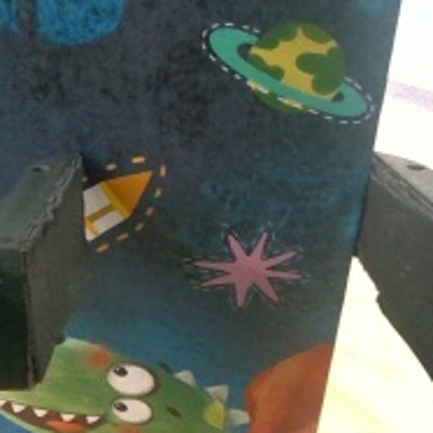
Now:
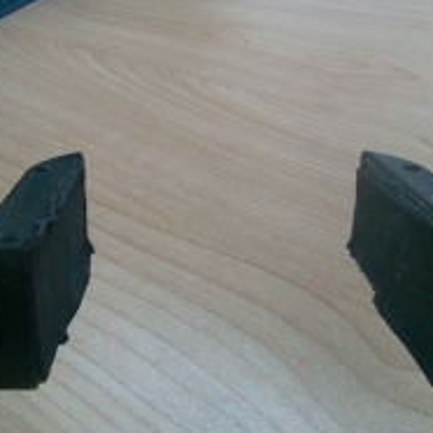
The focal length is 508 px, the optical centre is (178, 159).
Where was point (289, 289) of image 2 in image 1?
out of view
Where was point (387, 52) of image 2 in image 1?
out of view
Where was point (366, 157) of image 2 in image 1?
on the gripper
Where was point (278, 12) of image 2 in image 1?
hidden
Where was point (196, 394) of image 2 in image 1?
out of view
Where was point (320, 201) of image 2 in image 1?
out of view
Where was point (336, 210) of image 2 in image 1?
out of view
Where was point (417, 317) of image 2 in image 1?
on the gripper
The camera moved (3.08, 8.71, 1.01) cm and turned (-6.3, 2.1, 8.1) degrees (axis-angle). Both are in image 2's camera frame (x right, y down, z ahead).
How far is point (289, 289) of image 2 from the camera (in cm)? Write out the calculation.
Match in image 1: out of view, so can't triangulate
Estimated depth ~ 17.7 cm
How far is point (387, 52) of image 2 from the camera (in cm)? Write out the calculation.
Match in image 1: out of view, so can't triangulate
Estimated depth ~ 28.8 cm
